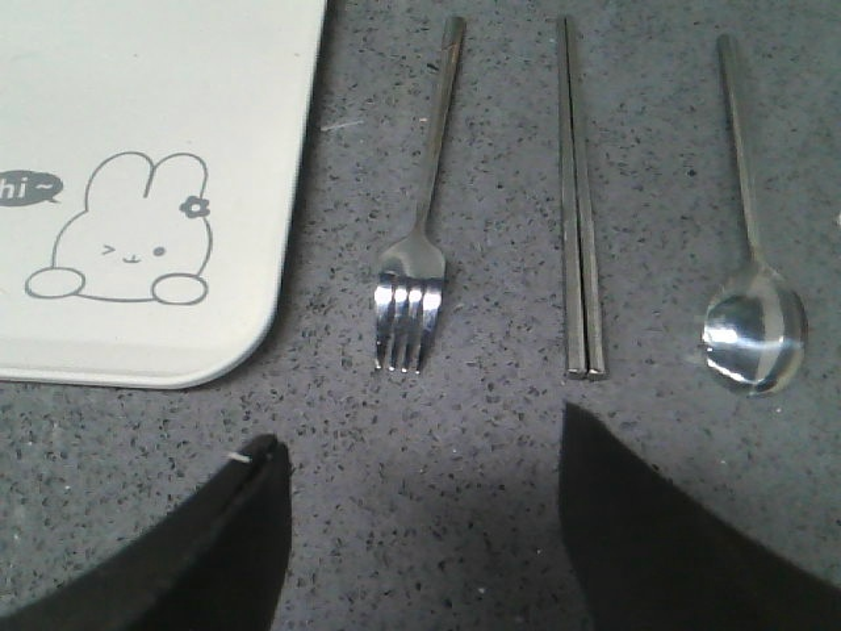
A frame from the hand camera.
(1) Find: distance between gripper tips and the fork handle at pixel (454, 29). (Unit: cm)
Solution: roughly 25.6 centimetres
(2) How far does the camera sit from the white plate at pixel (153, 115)? (Unit: cm)
Solution: roughly 28.5 centimetres
(3) What is the current distance between the fingertips and the spoon? (Unit: cm)
Solution: roughly 17.8 centimetres
(4) Please give the horizontal and the vertical move that line up the jaws with the white plate. (Unit: cm)
Solution: left 12.0 centimetres / up 4.7 centimetres
